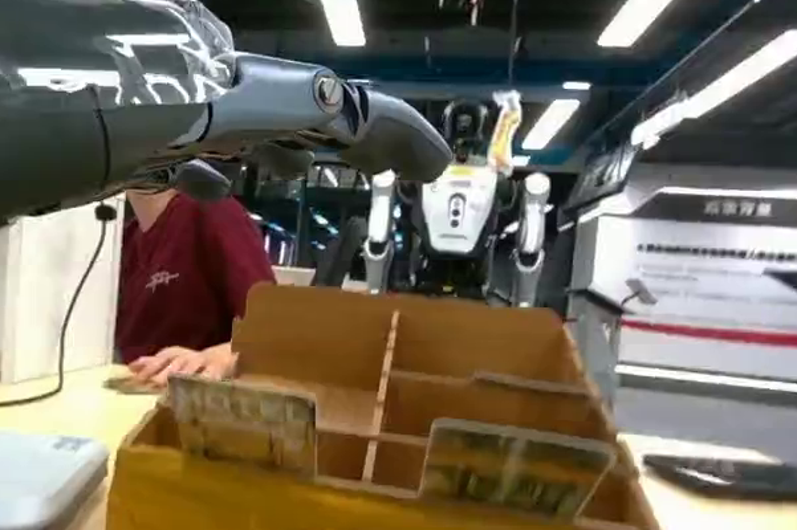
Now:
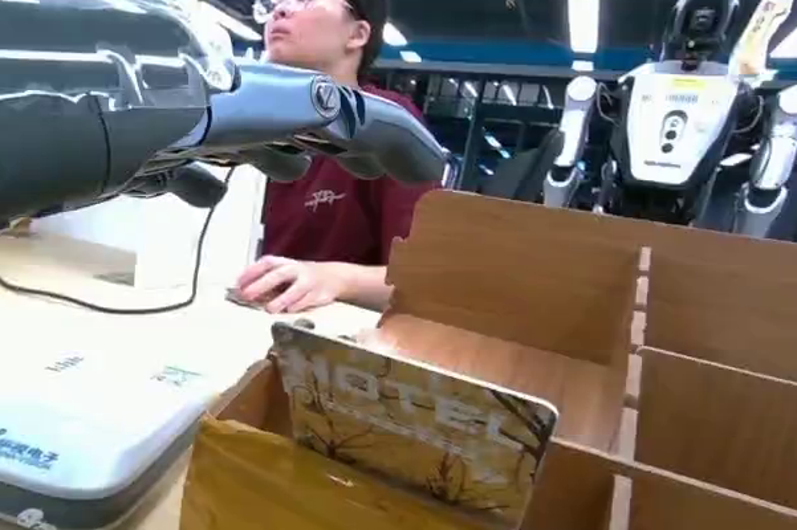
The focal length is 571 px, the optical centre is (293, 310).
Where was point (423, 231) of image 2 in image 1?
[253, 313]
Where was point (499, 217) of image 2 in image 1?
[304, 299]
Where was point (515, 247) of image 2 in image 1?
[317, 318]
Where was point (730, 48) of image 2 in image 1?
[486, 145]
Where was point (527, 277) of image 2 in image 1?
[327, 338]
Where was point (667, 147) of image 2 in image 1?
[455, 223]
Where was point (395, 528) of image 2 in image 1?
[248, 488]
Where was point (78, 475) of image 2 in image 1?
[15, 516]
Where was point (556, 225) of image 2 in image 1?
[341, 302]
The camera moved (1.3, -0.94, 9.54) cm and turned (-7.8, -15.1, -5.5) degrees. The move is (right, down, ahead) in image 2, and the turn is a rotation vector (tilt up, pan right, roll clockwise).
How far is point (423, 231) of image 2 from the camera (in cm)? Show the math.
In image 1: (253, 313)
Lens distortion: small
Corrected for the turn = (253, 313) rotated by (7.8, 15.1, 5.5) degrees = (409, 237)
Disparity in x = 409 - 423 = -14 px
Pixels from centre = 409 - 293 = 116 px
Depth = (focal length * move right - pixels from centre * move ahead) / disparity = (571 * 1.3 - 116 * 9.54) / (-14) = (742.3 - 1106.64) / (-14) = -364.34 / (-14) = 26.0 cm
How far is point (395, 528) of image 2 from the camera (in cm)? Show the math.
In image 1: (248, 488)
Lens distortion: small
Corrected for the turn = (248, 488) rotated by (7.8, 15.1, 5.5) degrees = (386, 409)
Disparity in y = 409 - 528 = -119 px
Pixels from centre = 409 - 310 = 99 px
Depth = (focal length * move down - pixels from centre * move ahead) / disparity = (571 * (-0.94) - 99 * 9.54) / (-119) = (-536.74 - 944.46) / (-119) = -1481.2 / (-119) = 12.4 cm
